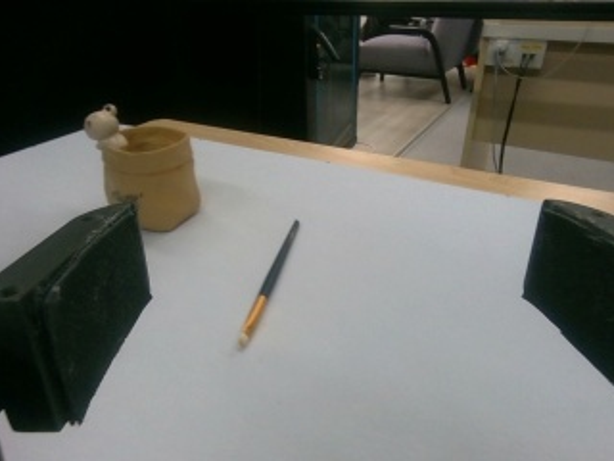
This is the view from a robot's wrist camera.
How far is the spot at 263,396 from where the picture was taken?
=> Approximately 0.228 meters.
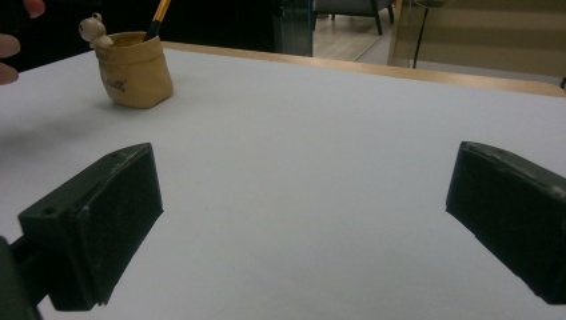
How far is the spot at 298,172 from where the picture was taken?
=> Approximately 0.249 meters.
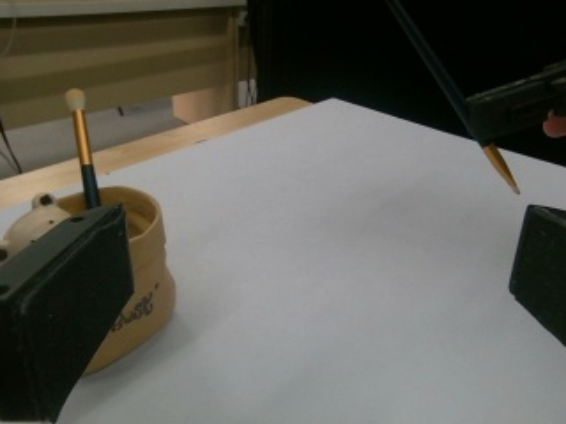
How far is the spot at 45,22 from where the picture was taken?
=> Approximately 1.269 meters.
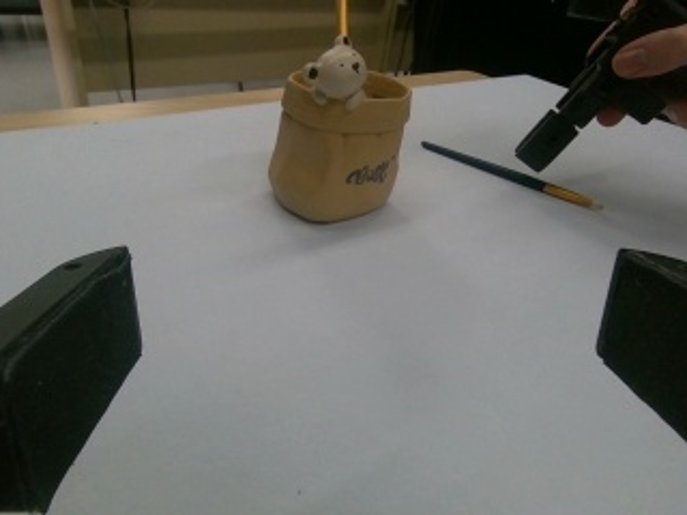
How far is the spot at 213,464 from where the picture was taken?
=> Approximately 0.158 meters.
